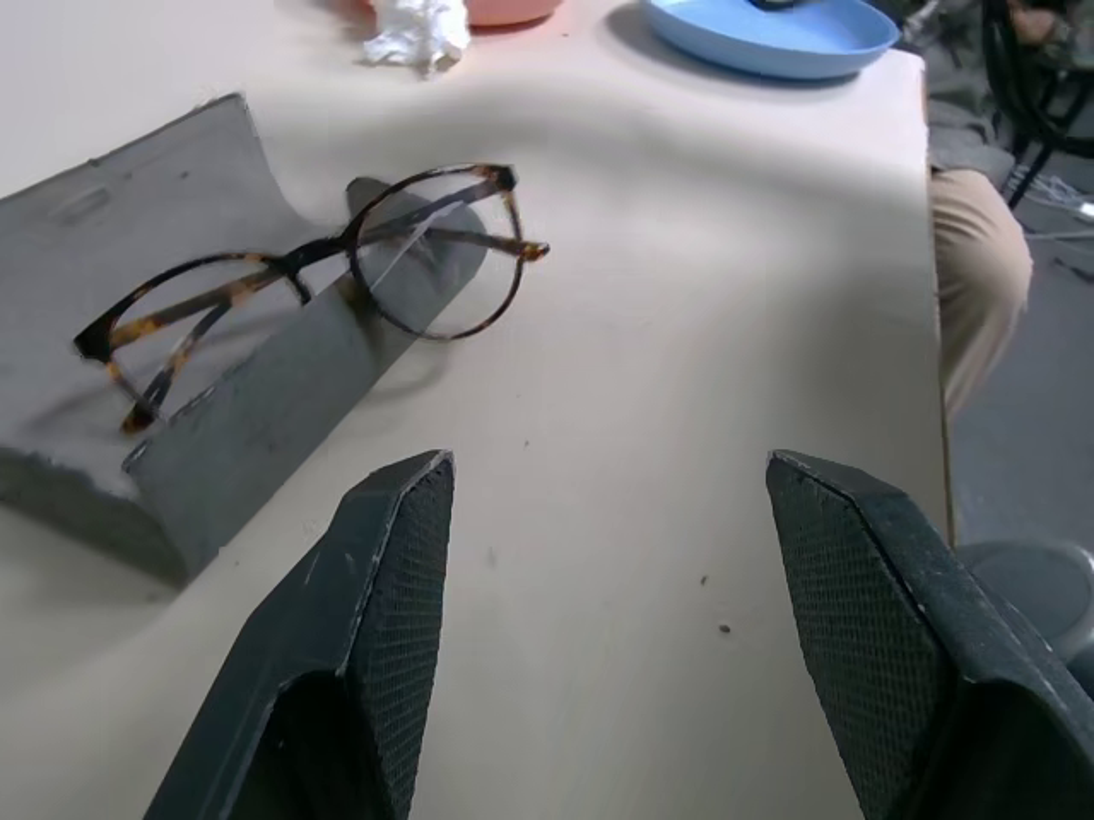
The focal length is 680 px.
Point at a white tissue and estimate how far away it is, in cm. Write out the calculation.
Position in the image: (423, 33)
Endpoints: (373, 37), (469, 37)
Span in the image = 469 - 373 = 96 px
Physical span ≈ 5.6 cm
Depth = focal length × physical span / span in the image = 680 × 5.6 / 96 = 39.7 cm
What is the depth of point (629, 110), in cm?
39.1
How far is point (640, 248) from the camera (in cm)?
28.4
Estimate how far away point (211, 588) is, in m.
0.16
